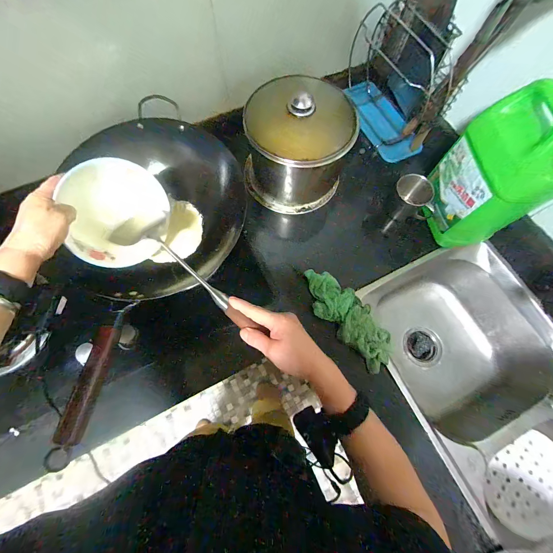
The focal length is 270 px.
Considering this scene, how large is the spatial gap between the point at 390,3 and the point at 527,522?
1161 mm

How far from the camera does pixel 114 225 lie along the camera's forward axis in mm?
460

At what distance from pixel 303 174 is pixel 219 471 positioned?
0.60 meters

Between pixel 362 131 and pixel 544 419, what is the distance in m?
0.82

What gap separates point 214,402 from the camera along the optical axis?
1.24 metres

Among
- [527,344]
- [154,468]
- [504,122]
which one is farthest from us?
[527,344]

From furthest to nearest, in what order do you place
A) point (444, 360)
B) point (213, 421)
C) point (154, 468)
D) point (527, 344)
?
point (213, 421) > point (444, 360) > point (527, 344) > point (154, 468)

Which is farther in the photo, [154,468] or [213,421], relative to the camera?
[213,421]

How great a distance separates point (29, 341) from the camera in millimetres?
551

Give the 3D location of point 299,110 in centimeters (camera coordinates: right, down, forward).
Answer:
(4.4, -31.8, 50.9)

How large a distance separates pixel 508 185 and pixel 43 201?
0.70 m

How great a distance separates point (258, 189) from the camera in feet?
2.15

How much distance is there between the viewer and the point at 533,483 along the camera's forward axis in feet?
2.07

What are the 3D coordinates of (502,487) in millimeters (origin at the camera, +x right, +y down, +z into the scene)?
(528, 492, 619)

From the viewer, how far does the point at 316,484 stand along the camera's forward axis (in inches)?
15.23

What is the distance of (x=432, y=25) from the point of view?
0.53 m

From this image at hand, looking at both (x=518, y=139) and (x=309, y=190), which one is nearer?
(x=518, y=139)

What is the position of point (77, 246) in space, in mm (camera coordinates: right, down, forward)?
(-315, -48, 419)

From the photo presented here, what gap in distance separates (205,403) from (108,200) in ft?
3.51

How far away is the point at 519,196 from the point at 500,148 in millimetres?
89

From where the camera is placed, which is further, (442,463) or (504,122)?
(442,463)

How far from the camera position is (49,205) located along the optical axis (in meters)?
0.36

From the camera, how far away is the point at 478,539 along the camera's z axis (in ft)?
1.53
